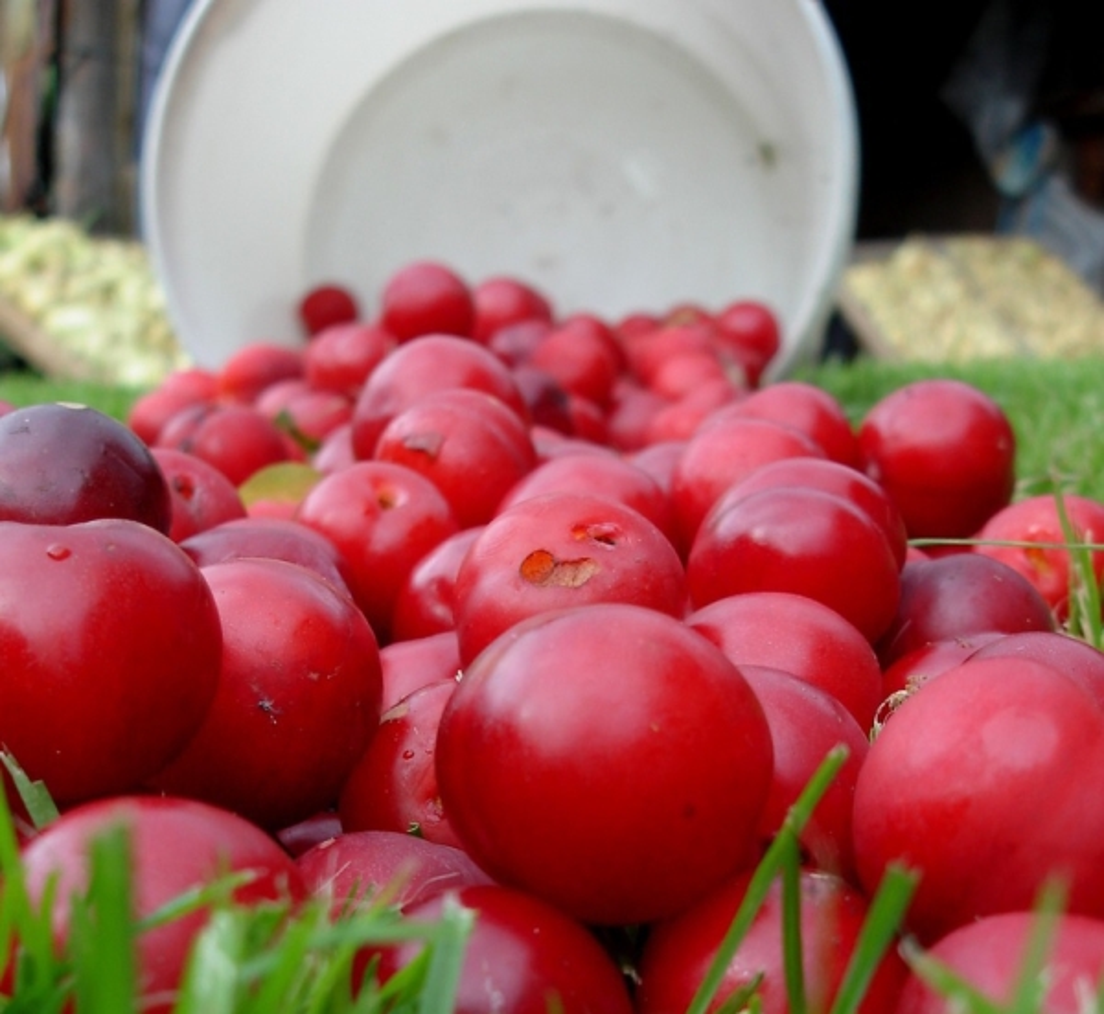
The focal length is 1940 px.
Query: Does a 5 centimeters opening suffice to grasp the glossy red fruit at (x=595, y=755) across its width? (Y/N)
Result: Y
Query: Estimate depth: the glossy red fruit at (x=595, y=755). Tell me briefly.
Result: 19.3 centimeters, roughly.
